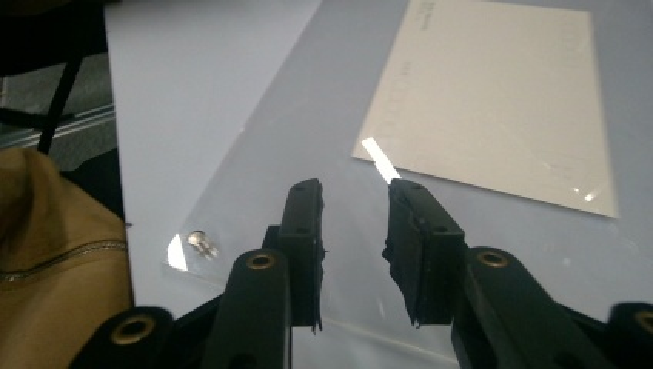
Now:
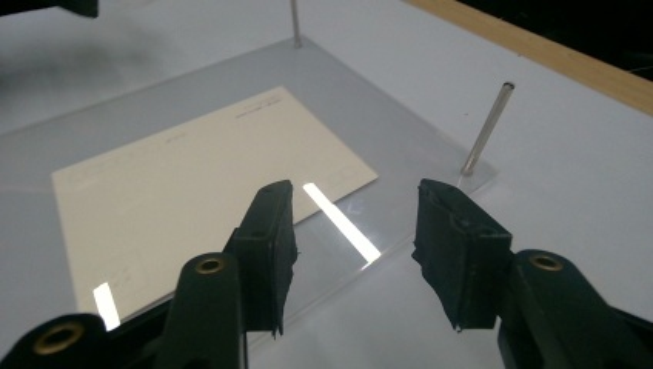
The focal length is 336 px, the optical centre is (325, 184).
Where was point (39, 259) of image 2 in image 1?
[253, 147]
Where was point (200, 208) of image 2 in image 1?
[403, 118]
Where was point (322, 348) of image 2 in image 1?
[564, 267]
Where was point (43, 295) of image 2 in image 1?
[266, 180]
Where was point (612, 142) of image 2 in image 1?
out of view
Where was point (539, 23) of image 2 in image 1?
out of view
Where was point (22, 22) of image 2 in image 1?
out of view
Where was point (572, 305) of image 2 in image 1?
on the gripper
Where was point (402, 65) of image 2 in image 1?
out of view
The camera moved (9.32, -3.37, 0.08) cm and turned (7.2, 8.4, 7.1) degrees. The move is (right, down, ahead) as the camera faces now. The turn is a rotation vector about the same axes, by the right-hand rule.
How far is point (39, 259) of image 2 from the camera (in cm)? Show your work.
Match in image 1: (253, 147)
Lens distortion: small
Without the rotation = (253, 147) rotated by (-7.2, -8.4, -7.1) degrees = (198, 201)
Parallax in x = 198 - 39 = 159 px
Pixels from centre = 198 - 325 = -127 px
Depth = (focal length × move right - pixels from centre × move ahead) / parallax = (336 × 9.32 - (-127) × 0.08) / 159 = (3131.52 - (-10.16)) / 159 = 3141.68 / 159 = 19.8 cm
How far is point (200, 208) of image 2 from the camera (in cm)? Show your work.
Match in image 1: (403, 118)
Lens distortion: small
Without the rotation = (403, 118) rotated by (-7.2, -8.4, -7.1) degrees = (346, 156)
Parallax in x = 346 - 200 = 146 px
Pixels from centre = 346 - 325 = 21 px
Depth = (focal length × move right - pixels from centre × move ahead) / parallax = (336 × 9.32 - 21 × 0.08) / 146 = (3131.52 - 1.68) / 146 = 3129.84 / 146 = 21.4 cm
